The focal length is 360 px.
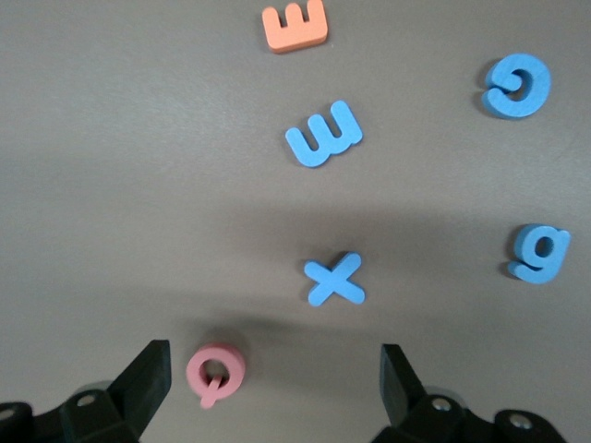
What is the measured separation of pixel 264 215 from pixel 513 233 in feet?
0.465

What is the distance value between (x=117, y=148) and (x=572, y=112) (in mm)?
250

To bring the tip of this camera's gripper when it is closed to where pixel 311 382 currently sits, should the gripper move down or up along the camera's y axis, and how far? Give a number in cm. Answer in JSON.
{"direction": "down", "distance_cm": 3.2}

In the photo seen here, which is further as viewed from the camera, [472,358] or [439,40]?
[472,358]

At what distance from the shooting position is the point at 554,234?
194 mm

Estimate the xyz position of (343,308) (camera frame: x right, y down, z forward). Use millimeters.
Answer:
(26, 48, 208)

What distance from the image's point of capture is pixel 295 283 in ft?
0.676

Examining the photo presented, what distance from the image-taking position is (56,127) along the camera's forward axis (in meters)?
0.195

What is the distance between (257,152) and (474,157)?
12.0cm

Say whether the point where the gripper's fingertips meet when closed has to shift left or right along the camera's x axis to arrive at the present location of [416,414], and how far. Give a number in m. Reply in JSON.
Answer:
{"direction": "right", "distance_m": 0.044}

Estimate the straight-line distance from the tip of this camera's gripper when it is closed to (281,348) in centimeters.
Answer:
4.8

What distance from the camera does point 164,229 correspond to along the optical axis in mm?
202

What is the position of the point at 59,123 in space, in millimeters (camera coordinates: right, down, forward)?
(-131, -56, 195)

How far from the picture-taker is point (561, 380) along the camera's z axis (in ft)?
0.700

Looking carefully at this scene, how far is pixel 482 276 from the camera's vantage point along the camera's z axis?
20.5 cm

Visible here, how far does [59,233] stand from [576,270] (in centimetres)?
29.8

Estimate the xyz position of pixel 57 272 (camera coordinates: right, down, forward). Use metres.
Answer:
(-0.140, 0.027, 0.206)

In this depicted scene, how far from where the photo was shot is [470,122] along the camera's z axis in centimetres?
19.4

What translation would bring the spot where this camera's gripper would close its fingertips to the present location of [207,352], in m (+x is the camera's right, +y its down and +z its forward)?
(-0.042, 0.010, 0.040)

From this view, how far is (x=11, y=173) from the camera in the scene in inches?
7.81

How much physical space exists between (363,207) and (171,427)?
0.178 meters

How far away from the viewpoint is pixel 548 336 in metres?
0.210
